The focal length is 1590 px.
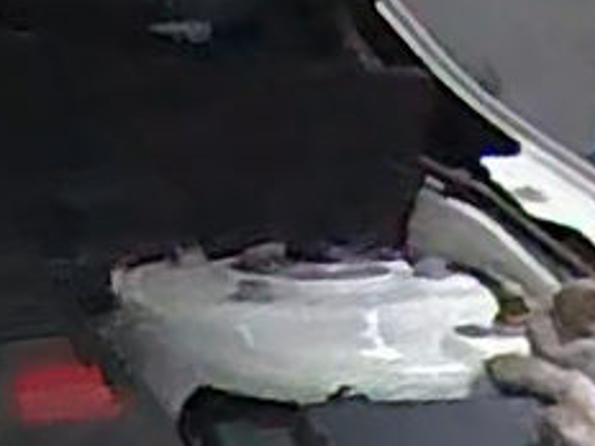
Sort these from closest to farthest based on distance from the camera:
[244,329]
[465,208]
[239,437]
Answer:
[239,437] → [244,329] → [465,208]

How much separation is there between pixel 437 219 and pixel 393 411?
257 millimetres

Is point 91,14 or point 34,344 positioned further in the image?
point 91,14

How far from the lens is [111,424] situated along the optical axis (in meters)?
0.680

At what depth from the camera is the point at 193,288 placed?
0.862 meters

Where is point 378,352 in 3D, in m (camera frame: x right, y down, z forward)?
(0.041, 0.065, 0.806)

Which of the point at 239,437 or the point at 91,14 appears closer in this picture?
the point at 239,437

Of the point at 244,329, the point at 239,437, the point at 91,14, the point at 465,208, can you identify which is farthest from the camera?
the point at 91,14

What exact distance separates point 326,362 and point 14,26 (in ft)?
1.230

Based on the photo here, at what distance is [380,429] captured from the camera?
744mm

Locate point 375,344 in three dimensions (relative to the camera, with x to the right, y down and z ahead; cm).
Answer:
(4.0, 6.2, 81.1)

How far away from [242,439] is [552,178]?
0.344 meters

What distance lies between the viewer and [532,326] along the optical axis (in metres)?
0.836

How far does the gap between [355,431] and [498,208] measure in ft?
0.839

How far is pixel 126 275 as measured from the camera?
90.5 centimetres

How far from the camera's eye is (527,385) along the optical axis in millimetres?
785

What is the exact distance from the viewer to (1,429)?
26.47 inches

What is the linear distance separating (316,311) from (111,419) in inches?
6.75

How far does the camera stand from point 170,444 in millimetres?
659

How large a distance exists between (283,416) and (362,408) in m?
0.037

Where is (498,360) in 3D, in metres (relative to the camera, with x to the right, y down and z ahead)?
(0.103, 0.070, 0.813)

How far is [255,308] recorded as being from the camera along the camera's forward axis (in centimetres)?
82.9

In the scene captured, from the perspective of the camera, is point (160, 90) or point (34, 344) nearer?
point (34, 344)
